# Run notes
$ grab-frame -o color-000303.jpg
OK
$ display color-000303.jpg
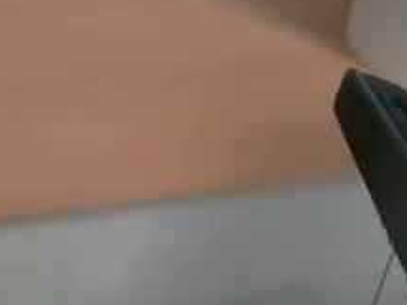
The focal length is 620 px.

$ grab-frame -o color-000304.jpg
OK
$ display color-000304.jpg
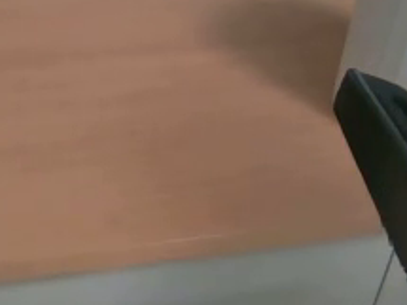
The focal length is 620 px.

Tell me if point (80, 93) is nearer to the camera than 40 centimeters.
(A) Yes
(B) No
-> B
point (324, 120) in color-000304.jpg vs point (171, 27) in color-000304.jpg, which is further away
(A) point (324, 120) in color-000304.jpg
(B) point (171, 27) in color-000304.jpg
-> B
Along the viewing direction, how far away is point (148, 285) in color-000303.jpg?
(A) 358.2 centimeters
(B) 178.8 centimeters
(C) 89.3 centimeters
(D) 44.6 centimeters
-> D
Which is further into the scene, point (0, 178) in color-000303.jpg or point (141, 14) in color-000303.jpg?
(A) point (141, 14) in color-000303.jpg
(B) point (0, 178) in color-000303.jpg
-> A
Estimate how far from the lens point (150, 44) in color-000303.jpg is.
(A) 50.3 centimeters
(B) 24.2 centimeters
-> A
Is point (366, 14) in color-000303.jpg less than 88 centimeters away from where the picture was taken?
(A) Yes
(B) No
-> A
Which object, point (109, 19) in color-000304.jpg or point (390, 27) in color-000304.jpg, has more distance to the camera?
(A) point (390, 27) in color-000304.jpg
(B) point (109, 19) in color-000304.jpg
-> B
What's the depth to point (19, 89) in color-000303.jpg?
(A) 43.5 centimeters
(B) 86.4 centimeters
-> A
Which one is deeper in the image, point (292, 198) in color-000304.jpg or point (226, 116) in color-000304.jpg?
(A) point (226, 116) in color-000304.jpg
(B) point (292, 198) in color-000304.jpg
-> A
